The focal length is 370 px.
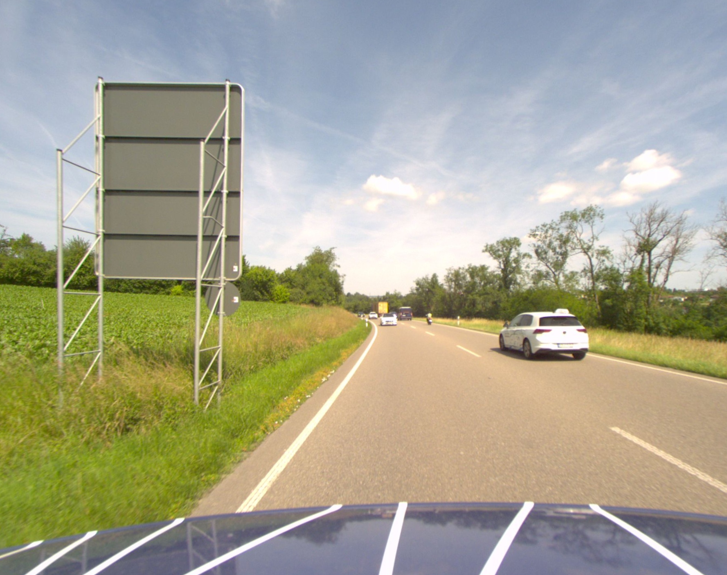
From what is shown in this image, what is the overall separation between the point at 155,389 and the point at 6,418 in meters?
1.60

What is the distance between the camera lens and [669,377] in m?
7.91

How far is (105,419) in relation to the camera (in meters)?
4.92

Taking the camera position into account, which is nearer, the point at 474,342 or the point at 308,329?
the point at 474,342

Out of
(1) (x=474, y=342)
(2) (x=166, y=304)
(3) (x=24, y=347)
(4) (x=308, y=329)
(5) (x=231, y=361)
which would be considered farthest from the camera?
(2) (x=166, y=304)

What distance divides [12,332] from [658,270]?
57625 millimetres

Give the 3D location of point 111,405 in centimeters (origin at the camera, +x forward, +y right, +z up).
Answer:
(520, -327, -157)

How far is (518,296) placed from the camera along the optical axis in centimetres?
7333

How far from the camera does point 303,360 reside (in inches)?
492

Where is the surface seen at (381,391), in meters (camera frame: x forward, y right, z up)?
(7.78, 0.42, -2.22)

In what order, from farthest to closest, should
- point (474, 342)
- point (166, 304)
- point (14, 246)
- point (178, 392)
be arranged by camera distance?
point (14, 246) > point (166, 304) > point (474, 342) > point (178, 392)

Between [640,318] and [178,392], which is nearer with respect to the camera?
[178,392]

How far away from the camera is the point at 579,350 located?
8400 mm

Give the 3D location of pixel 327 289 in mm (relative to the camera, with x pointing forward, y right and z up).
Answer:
(59154, -5278, -565)

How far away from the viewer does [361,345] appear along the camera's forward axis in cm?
1845

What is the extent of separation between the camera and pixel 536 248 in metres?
70.2

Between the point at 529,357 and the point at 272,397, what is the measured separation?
7449 millimetres

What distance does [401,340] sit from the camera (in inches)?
833

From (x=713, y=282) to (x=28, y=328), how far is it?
185ft

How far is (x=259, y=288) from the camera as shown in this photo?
56278 mm

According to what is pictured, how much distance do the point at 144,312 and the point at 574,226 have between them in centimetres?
5550

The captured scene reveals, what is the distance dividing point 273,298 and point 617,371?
170ft

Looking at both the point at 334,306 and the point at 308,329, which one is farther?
the point at 334,306
